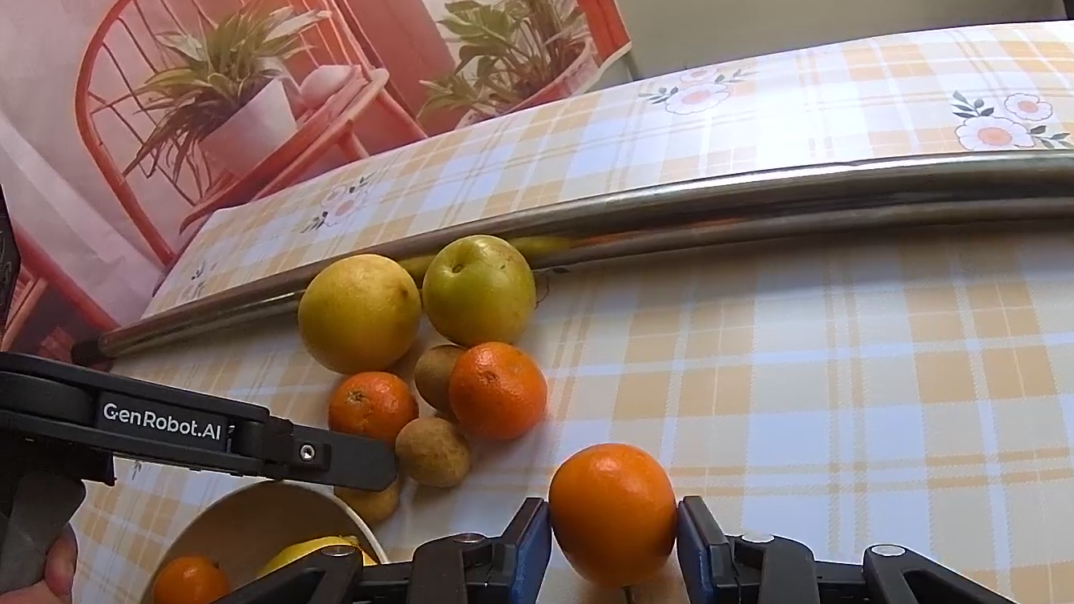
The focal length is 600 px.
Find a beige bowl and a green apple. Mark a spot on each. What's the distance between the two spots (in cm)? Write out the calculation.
Beige bowl: pixel (260, 518), depth ~ 22.1 cm
Green apple: pixel (478, 287), depth ~ 22.4 cm
Difference across the image ~ 13.9 cm
Depth difference = 22.4 - 22.1 = 0.3 cm
Total distance = sqrt(difference across the image**2 + depth difference**2) = sqrt(13.9**2 + 0.3**2) = 13.9 cm
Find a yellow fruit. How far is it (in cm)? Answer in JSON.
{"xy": [358, 312], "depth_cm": 24.0}
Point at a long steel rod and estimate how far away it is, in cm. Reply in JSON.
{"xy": [991, 186], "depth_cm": 18.4}
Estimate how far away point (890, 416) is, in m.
0.174
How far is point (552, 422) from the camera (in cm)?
22.1
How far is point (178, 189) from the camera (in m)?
0.607
